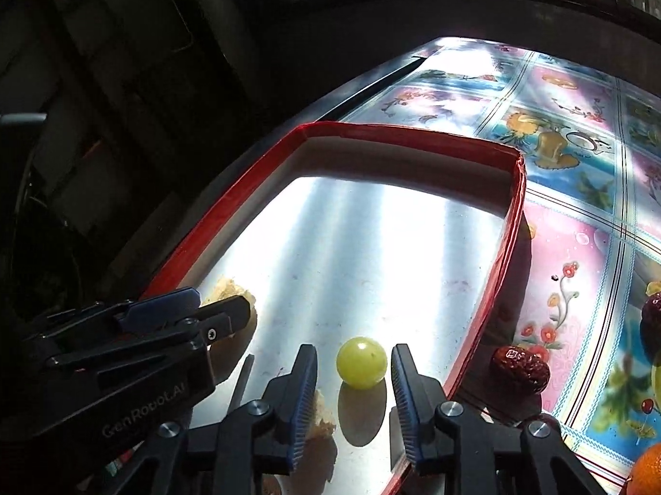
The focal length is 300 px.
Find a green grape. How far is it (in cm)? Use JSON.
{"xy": [361, 362], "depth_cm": 12.4}
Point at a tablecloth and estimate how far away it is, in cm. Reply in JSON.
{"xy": [581, 251], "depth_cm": 14.2}
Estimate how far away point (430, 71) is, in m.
0.336
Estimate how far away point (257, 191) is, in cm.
23.8
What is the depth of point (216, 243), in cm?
22.1
